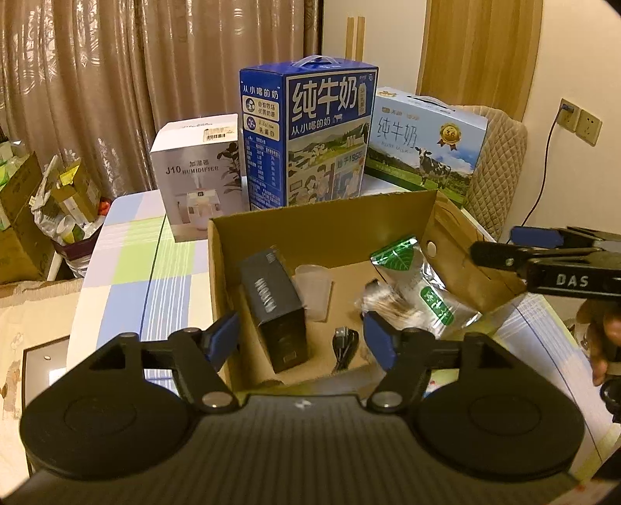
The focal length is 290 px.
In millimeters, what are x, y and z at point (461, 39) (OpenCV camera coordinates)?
(410, -537, 521)

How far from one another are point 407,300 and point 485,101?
708 mm

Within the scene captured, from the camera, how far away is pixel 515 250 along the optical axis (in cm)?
16.6

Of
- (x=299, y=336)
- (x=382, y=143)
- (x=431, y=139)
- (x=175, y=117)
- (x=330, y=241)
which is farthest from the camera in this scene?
(x=175, y=117)

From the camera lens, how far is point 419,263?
1.342ft

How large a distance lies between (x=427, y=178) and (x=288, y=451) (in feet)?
2.11

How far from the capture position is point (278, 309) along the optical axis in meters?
0.24

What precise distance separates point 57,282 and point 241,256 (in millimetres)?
828

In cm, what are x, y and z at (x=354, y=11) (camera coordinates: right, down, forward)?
(18.5, -84.0, 77.2)

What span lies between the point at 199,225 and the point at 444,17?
74.1 cm

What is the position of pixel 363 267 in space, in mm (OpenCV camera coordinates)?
(97, 34, 453)

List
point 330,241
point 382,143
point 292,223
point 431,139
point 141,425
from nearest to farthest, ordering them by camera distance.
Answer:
point 141,425
point 292,223
point 330,241
point 431,139
point 382,143

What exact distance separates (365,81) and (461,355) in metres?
0.46

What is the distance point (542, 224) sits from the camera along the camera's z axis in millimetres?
756

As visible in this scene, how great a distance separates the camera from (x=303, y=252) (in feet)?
1.33

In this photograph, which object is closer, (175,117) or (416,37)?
(416,37)

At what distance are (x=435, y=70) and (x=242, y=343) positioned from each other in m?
0.74

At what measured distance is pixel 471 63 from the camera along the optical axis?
1.882 ft

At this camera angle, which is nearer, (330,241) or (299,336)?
(299,336)

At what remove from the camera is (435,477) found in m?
0.04

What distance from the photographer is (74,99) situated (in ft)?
3.16

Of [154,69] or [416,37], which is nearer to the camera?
[416,37]

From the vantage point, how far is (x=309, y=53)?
1.16m
